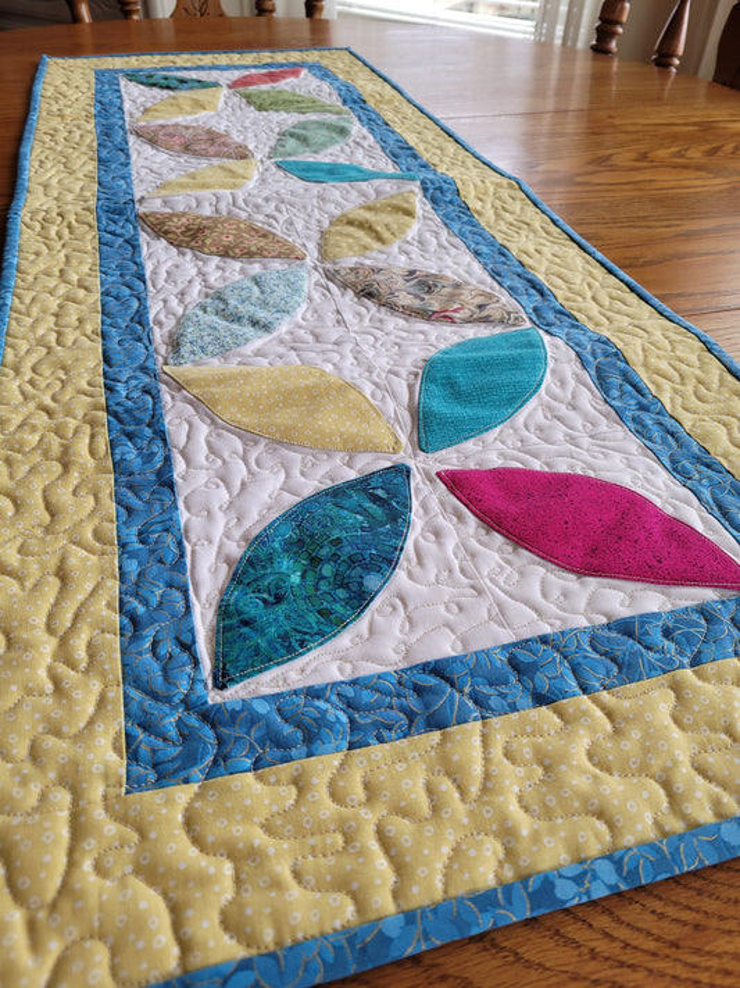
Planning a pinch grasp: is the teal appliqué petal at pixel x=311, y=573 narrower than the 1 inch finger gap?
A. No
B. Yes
A
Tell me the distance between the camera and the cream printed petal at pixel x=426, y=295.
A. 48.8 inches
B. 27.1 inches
B
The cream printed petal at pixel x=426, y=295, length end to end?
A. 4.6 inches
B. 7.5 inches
A
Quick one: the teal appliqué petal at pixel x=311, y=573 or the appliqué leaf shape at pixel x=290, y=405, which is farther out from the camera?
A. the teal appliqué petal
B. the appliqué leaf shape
B
